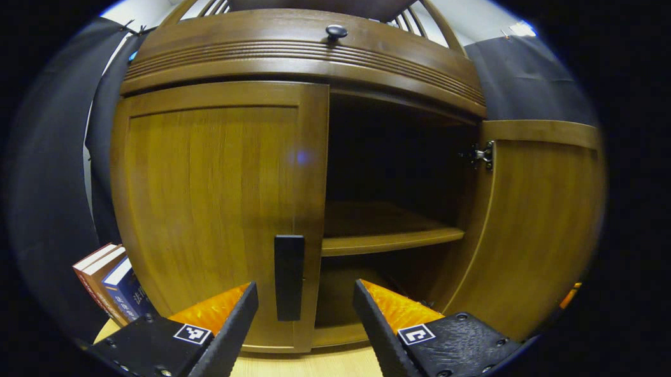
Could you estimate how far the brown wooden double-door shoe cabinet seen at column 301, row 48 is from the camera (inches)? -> 6.8 in
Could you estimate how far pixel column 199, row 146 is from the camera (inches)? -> 6.7 in
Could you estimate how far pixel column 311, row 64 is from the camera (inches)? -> 7.0 in
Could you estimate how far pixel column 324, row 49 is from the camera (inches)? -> 7.2 in
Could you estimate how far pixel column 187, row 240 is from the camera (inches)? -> 7.4 in
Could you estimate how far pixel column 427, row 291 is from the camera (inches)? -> 14.5 in
